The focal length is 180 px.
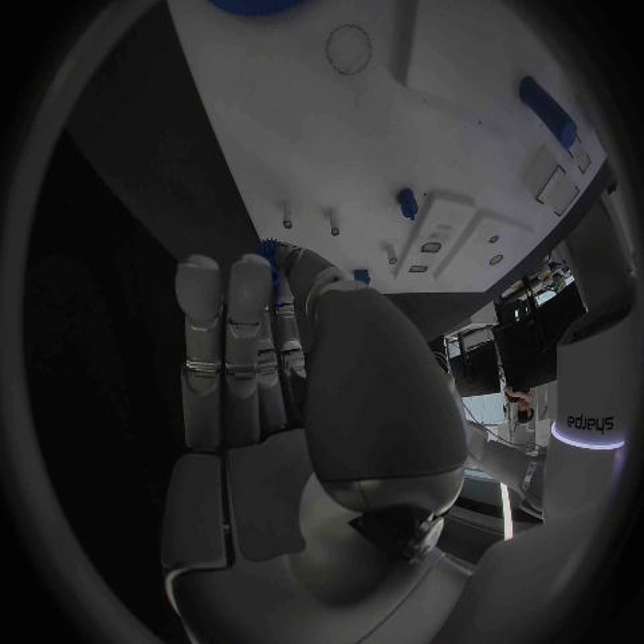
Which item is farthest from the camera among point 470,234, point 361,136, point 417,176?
point 470,234

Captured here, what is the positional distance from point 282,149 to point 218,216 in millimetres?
85

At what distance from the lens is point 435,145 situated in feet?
0.29

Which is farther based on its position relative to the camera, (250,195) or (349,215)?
(349,215)

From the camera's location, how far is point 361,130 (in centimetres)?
8.8

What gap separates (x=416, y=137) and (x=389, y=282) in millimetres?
174

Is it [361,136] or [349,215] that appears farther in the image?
[349,215]

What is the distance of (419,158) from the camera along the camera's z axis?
99 millimetres

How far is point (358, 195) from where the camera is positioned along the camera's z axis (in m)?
0.13

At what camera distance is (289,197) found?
13.2 centimetres

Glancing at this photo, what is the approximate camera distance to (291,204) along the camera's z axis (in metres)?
0.14

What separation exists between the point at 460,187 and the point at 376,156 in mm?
84

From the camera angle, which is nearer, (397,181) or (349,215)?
(397,181)

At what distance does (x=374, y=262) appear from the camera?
20.9 centimetres

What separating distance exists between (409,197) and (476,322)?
152.8 centimetres

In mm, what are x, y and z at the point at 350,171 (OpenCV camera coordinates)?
(24, -89, 114)

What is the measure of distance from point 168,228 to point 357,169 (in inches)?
7.48

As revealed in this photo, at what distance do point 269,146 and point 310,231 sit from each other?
7.8 centimetres

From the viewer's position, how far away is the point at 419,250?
0.576ft

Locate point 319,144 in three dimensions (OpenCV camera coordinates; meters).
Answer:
(0.001, -0.094, 0.096)

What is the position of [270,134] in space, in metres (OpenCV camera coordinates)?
(-0.031, -0.096, 0.088)

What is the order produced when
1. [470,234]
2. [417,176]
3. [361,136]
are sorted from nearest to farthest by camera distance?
[361,136] → [417,176] → [470,234]

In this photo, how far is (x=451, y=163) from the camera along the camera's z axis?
0.10m
